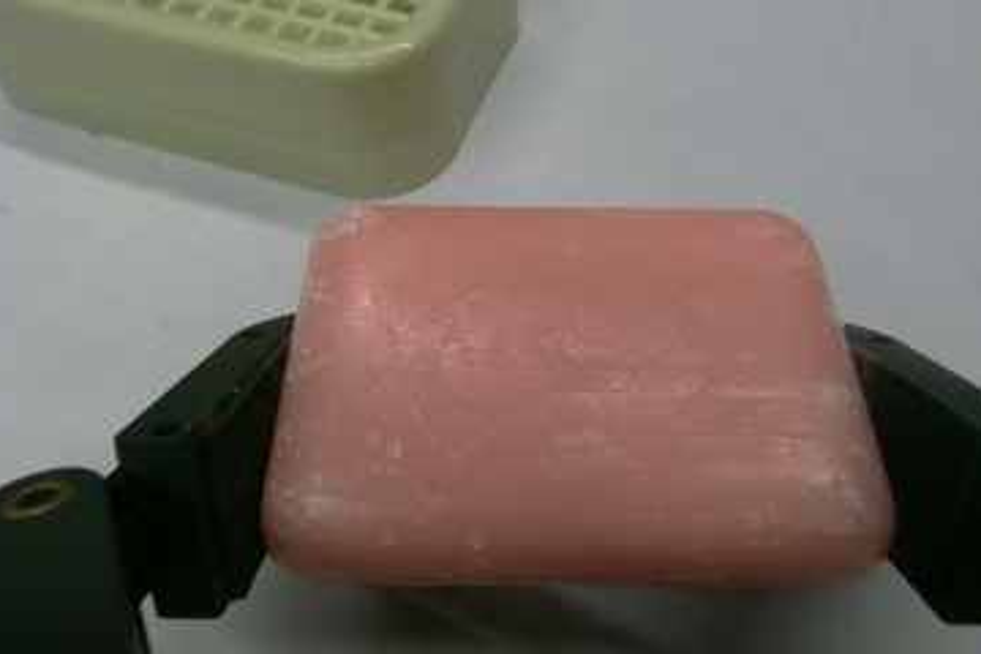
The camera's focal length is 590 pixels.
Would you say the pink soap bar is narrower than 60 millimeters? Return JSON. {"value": true}
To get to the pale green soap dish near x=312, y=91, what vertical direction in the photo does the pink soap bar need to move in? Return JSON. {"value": "up"}
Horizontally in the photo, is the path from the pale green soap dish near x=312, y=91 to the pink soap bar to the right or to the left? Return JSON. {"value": "right"}
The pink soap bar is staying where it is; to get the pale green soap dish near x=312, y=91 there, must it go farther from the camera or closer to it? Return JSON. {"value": "closer"}
